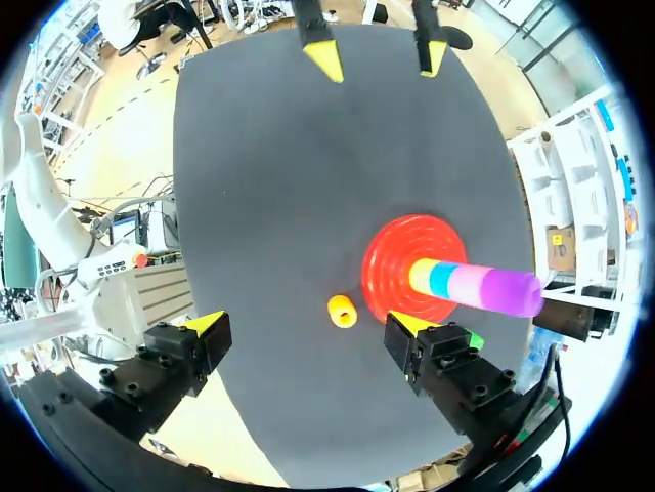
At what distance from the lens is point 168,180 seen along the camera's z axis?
1.032 m

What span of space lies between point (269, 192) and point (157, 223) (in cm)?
68.5

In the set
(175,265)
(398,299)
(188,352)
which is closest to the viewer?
(188,352)

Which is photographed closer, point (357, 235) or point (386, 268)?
point (386, 268)

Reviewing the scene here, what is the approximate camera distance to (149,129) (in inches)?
41.25

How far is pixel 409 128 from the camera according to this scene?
30.2 cm

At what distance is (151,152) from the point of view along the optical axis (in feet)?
3.419

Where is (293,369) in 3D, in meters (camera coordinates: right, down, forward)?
(-0.033, 0.198, 0.285)

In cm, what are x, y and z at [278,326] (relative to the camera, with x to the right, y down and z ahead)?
(-5.2, 12.4, 28.9)

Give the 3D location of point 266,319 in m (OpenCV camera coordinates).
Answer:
(-0.069, 0.114, 0.289)

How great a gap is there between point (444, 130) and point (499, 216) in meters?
0.192

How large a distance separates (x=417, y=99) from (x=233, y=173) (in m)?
0.346

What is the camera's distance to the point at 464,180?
0.299 meters

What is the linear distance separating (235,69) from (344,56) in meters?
0.212

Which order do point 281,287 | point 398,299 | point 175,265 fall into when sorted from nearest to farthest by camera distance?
point 398,299
point 281,287
point 175,265

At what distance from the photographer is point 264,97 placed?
0.991 feet

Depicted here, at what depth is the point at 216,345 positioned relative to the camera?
84mm

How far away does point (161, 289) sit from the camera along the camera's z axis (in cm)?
44.3

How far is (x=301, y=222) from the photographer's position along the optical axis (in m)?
0.295

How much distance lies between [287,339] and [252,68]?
478 millimetres

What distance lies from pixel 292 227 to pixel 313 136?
140mm

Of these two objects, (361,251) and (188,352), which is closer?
(188,352)
